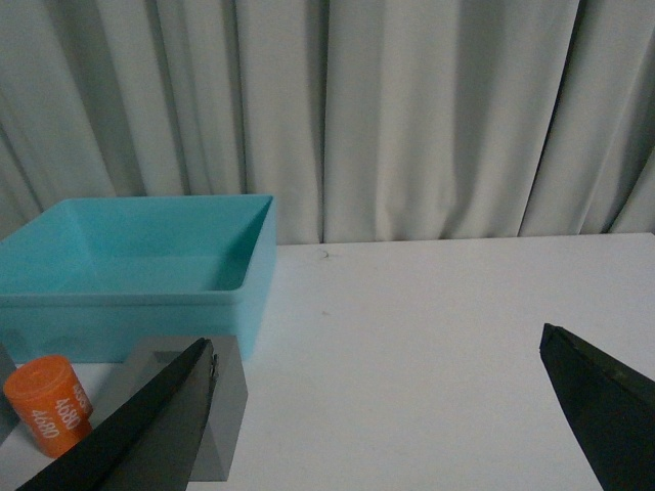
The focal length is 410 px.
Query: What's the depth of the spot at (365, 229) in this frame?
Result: The depth is 25.6 inches.
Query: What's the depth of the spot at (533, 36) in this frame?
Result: The depth is 19.2 inches.
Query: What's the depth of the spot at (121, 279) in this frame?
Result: The depth is 22.9 inches.
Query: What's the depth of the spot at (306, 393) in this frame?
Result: The depth is 16.2 inches.
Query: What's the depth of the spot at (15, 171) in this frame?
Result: The depth is 22.8 inches.
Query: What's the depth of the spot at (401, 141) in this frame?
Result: The depth is 22.6 inches.
